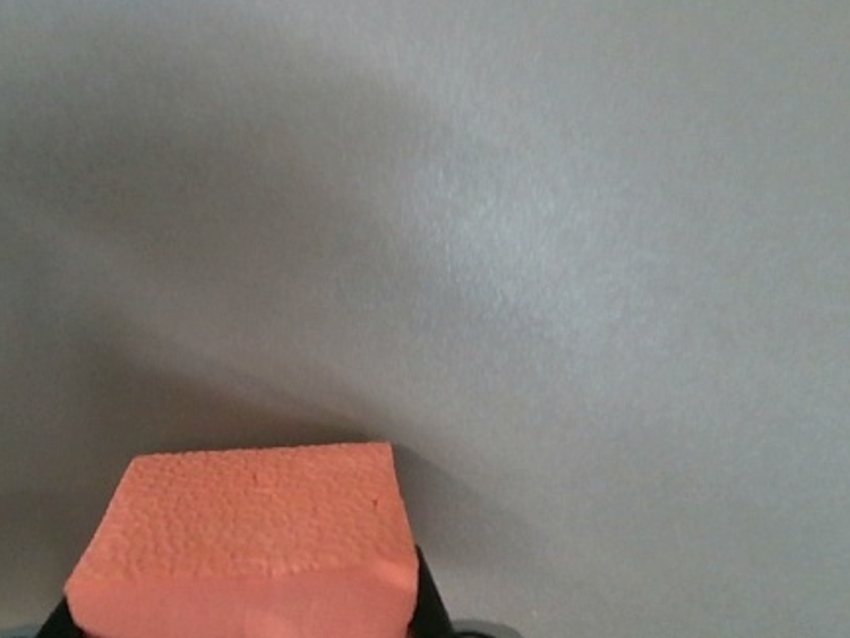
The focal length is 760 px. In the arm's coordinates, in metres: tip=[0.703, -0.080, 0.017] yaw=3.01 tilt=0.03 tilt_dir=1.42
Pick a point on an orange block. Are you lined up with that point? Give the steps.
Orange block: at (244, 568)
Going straight down, the gripper lands at: (261, 601)
Gap right in the image ~ 0.000 m
Gap up in the image ~ 0.024 m
Image right, in the arm's axes = (cos(yaw), sin(yaw)) = (cos(3.01), sin(3.01)) = (-0.991, 0.131)
Image up, in the arm's axes = (-sin(yaw), cos(yaw)) = (-0.131, -0.991)
Move = gap right * image right + gap up * image up = 0.000 * (-0.991, 0.131) + 0.024 * (-0.131, -0.991) = (-0.003, -0.024) m
New position = tip + move = (0.703, -0.080) + (-0.003, -0.024) = (0.700, -0.104) m
Length of the move = sqrt((-0.003)**2 + (-0.024)**2) = 0.024 m
Lined up (within 0.02 m)? 0.024 >= 0.02, so no
